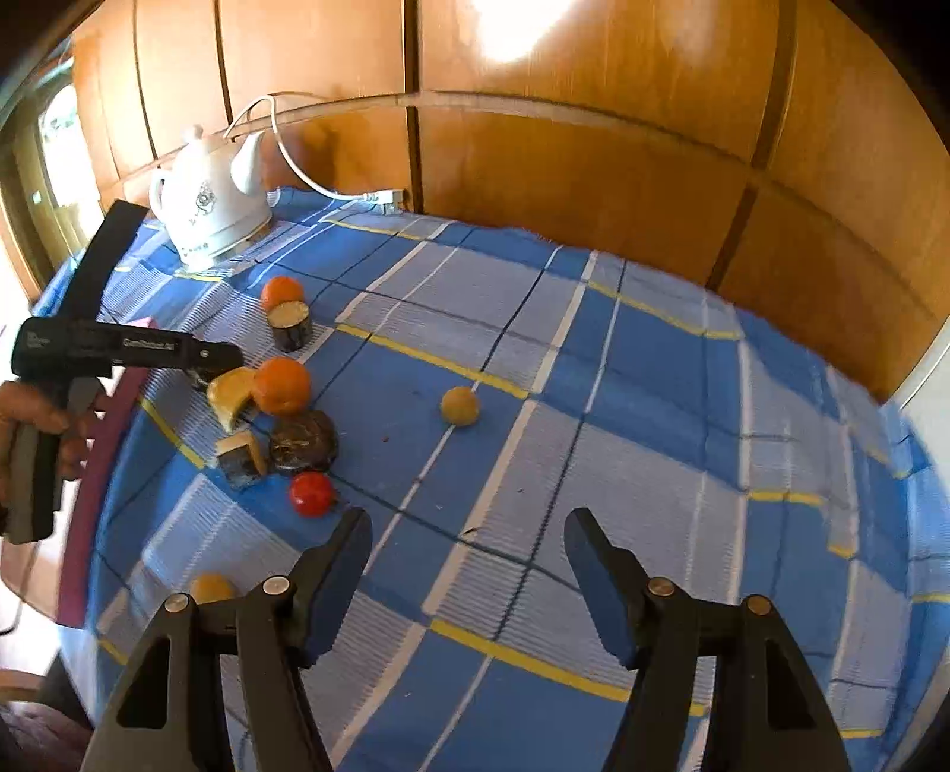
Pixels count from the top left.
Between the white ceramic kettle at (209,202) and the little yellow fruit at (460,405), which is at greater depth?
The white ceramic kettle, it's more distant.
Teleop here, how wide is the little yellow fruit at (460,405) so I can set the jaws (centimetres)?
Just about 2.4 cm.
